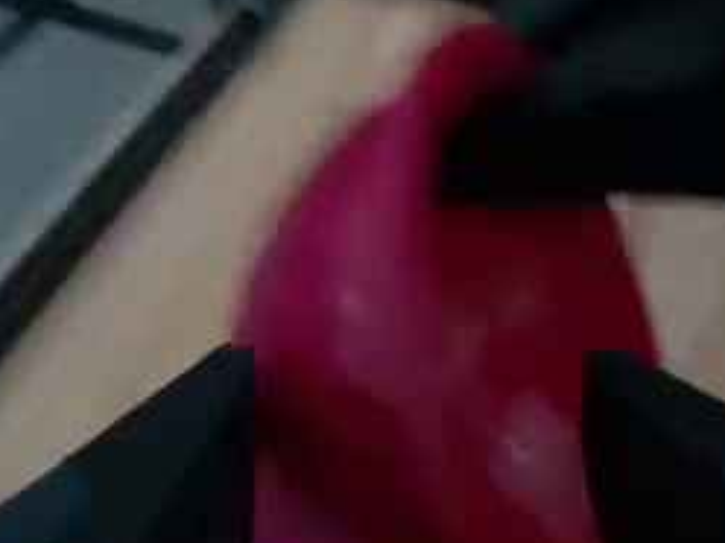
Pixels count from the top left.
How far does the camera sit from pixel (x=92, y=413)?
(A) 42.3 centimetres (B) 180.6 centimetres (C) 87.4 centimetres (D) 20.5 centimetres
(A)
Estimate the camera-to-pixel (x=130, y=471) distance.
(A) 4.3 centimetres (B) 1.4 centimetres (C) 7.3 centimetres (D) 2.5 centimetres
(C)
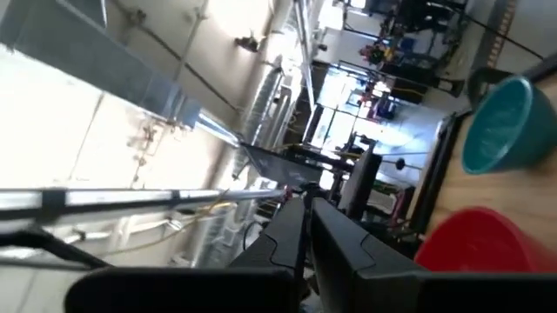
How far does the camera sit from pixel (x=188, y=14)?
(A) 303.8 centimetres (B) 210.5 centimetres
(A)
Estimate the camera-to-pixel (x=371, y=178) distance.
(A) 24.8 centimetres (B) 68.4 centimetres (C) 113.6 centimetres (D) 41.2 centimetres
(C)
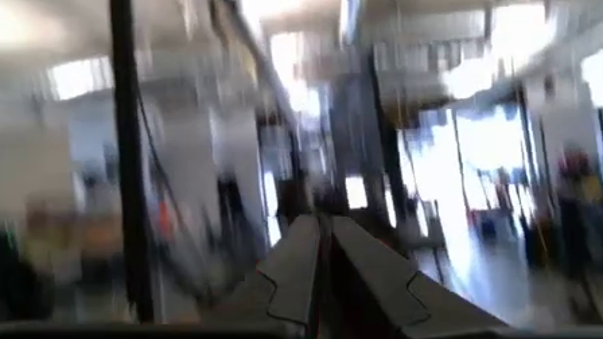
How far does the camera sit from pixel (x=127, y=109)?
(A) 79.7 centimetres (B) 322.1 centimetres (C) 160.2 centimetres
(A)
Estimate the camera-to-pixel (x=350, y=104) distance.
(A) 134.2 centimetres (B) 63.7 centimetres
(A)
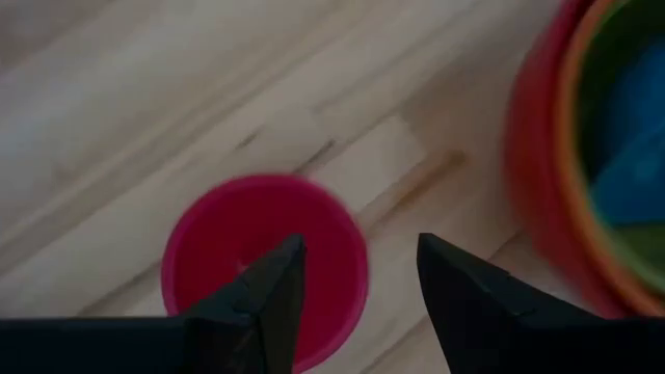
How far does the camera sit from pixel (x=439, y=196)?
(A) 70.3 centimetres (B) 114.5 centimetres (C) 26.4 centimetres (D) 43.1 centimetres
(C)
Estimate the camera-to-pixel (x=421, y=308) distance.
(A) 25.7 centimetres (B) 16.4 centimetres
(A)
